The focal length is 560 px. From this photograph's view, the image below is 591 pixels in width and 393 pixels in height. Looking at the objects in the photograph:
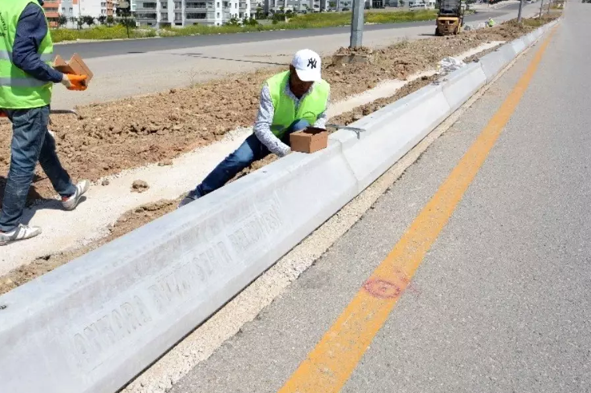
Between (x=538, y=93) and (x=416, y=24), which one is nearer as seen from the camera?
(x=538, y=93)

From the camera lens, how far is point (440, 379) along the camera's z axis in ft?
9.29

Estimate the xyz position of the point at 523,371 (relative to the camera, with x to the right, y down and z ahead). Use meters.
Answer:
(1.14, 0.88, 2.92)

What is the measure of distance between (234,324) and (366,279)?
41.1 inches

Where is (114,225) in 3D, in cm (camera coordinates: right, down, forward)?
(-155, 25, 472)

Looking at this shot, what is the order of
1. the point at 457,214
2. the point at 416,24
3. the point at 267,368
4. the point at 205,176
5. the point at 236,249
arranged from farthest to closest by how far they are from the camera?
the point at 416,24 > the point at 205,176 > the point at 457,214 > the point at 236,249 > the point at 267,368

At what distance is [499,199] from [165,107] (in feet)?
18.6

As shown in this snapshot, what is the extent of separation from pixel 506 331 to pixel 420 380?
75 cm

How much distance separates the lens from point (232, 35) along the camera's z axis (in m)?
34.5

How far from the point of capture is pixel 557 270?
4.09 meters

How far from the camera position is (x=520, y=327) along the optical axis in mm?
3322

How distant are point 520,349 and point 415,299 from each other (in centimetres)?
68

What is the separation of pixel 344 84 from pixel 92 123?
21.9ft

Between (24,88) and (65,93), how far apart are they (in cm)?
826

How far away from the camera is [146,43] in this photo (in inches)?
1101

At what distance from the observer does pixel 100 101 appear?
35.7 feet

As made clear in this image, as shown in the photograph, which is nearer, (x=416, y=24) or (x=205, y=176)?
(x=205, y=176)

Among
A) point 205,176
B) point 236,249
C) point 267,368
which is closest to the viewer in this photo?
point 267,368

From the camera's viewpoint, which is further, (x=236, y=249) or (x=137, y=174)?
(x=137, y=174)

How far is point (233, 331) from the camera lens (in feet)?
10.3

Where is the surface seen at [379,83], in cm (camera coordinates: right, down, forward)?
(203, -276, 1369)

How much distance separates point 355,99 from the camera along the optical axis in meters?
11.5

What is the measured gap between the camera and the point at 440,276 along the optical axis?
3913mm
